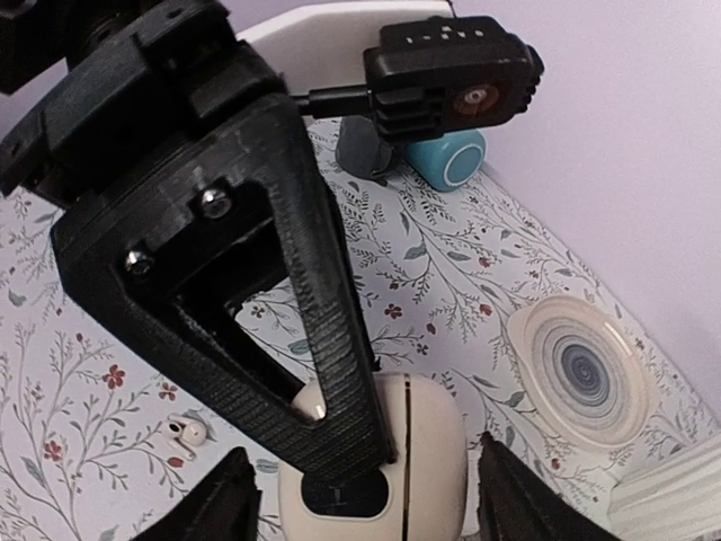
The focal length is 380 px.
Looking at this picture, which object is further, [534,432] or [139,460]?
[534,432]

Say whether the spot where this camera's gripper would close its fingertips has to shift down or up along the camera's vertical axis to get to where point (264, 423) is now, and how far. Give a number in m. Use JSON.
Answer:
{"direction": "up", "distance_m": 0.022}

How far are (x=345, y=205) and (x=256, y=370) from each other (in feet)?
1.19

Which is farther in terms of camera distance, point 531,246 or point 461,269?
point 531,246

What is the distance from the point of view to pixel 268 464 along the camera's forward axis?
0.24 metres

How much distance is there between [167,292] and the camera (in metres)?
0.08

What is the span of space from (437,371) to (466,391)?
0.105ft

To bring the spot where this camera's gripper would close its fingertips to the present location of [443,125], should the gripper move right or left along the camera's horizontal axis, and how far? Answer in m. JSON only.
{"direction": "right", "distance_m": 0.025}

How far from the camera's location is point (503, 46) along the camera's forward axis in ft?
0.29

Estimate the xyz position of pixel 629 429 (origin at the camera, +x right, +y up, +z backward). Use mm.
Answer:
(275, -167, -305)

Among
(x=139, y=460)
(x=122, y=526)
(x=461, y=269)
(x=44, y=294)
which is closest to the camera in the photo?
(x=122, y=526)

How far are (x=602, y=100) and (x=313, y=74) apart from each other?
48.2 centimetres

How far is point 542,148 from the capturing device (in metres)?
0.51

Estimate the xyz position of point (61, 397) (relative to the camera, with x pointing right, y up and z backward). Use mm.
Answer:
(-225, -97, -216)

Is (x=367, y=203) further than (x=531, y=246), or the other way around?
(x=531, y=246)

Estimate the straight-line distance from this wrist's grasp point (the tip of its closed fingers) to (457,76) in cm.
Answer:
10.8

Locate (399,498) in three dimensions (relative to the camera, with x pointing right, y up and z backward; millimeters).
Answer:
(8, -48, -70)

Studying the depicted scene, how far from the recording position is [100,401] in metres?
0.23

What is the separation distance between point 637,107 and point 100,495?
66.1 centimetres

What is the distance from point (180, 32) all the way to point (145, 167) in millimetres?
29

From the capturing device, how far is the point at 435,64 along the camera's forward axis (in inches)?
3.60

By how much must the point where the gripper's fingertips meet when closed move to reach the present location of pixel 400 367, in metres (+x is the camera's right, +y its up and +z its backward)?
(0.032, -0.032, -0.224)

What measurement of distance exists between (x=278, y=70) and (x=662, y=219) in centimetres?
50.6

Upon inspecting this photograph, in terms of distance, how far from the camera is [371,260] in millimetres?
395

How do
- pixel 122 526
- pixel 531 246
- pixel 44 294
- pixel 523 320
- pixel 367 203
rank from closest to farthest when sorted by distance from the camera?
pixel 122 526 < pixel 44 294 < pixel 523 320 < pixel 367 203 < pixel 531 246

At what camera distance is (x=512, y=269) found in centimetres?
44.5

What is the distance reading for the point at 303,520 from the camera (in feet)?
0.23
